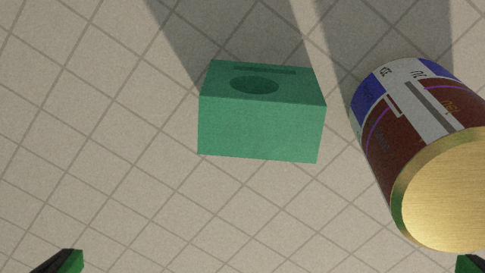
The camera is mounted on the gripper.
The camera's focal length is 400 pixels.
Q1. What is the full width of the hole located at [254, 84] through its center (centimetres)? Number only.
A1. 3.0

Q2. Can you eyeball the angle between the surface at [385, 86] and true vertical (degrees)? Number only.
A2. 0

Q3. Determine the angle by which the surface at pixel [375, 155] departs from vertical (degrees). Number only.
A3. 0

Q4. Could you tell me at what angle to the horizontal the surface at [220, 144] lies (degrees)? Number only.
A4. 0

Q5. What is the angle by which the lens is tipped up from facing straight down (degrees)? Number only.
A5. 28

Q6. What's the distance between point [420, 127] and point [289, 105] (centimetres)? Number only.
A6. 6.7

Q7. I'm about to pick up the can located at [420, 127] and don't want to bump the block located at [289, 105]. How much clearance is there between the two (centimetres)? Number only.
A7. 2.9

